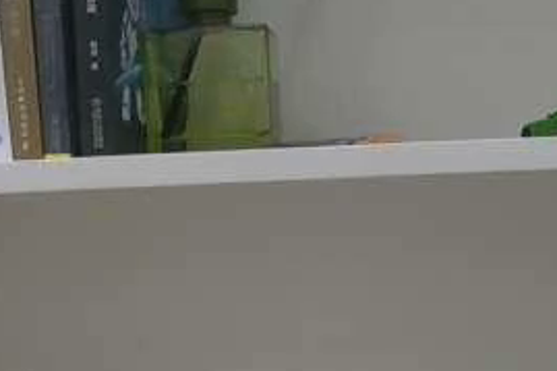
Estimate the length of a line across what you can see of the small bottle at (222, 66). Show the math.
Actual size ≈ 9.0 cm
Opposite edges: (144, 71), (272, 63)
Size in the image = √((272 − 144)² + (71 − 63)²) = 128 px
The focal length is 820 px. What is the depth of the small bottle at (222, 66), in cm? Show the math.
Depth = focal length × actual size / size in the image = 820 × 9.0 / 128 = 57.7 cm
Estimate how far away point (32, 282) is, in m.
0.717
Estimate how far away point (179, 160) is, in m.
0.460
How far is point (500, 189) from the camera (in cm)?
69.5
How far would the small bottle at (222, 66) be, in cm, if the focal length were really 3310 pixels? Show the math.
Depth = focal length × actual size / size in the image = 3310 × 9.0 / 128 = 232.7 cm
